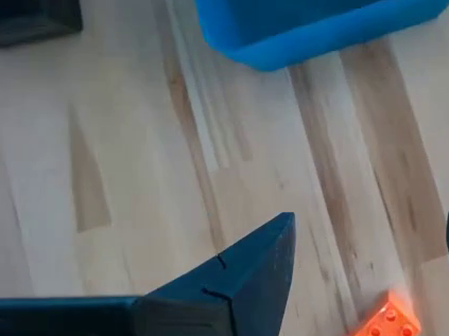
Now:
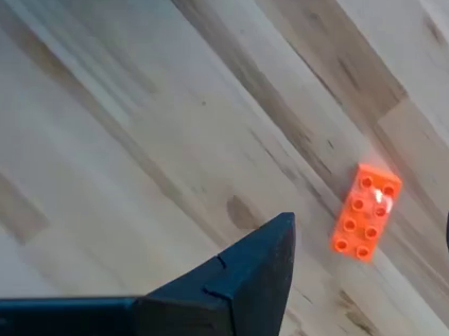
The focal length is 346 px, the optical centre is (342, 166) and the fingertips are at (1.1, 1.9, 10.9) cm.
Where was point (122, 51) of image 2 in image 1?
[239, 119]
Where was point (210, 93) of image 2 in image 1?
[291, 180]
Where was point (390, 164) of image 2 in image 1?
[415, 309]
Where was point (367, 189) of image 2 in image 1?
[388, 322]
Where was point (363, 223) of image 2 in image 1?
out of view
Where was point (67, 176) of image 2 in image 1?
[145, 191]
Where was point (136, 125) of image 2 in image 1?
[220, 177]
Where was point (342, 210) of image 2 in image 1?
[357, 330]
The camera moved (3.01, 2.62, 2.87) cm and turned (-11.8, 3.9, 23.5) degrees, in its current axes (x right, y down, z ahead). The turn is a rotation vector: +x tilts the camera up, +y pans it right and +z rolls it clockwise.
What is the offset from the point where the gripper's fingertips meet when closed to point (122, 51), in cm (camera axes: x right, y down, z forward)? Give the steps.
In image 1: (239, 119)
Lens distortion: small
With the camera's turn undone = (239, 119) rotated by (11.8, -3.9, -23.5) degrees = (183, 97)
Parallax in x = 183 - 122 = 61 px
Pixels from centre = 183 - 342 = -159 px
Depth = (focal length × move right - pixels from centre × move ahead) / parallax = (346 × 3.01 - (-159) × 2.87) / 61 = (1041.46 - (-456.33)) / 61 = 1497.79 / 61 = 24.6 cm
Right of the camera ≈ -15.9 cm
Down from the camera ≈ -8.3 cm
From the fingertips = (right, down, depth) - fingertips = (-15.9, -8.3, 24.6) - (1.1, 1.9, 10.9) = (-17.0, -10.2, 13.7) cm
Would the fingertips close on that exact spot? no
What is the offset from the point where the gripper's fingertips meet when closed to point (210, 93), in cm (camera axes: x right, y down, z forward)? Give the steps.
In image 1: (291, 180)
Lens distortion: small
With the camera's turn undone = (291, 180) rotated by (11.8, -3.9, -23.5) degrees = (262, 135)
Parallax in x = 262 - 210 = 52 px
Pixels from centre = 262 - 342 = -80 px
Depth = (focal length × move right - pixels from centre × move ahead) / parallax = (346 × 3.01 - (-80) × 2.87) / 52 = (1041.46 - (-229.6)) / 52 = 1271.06 / 52 = 24.4 cm
Right of the camera = (x - centre x) × depth / focal length = (210 - 342) × 24.4 / 346 = -9.3 cm
Down from the camera = (y - centre y) × depth / focal length = (93 - 166) × 24.4 / 346 = -5.1 cm
From the fingertips = (right, down, depth) - fingertips = (-9.3, -5.1, 24.4) - (1.1, 1.9, 10.9) = (-10.4, -7.0, 13.5) cm
Would the fingertips close on that exact spot? no
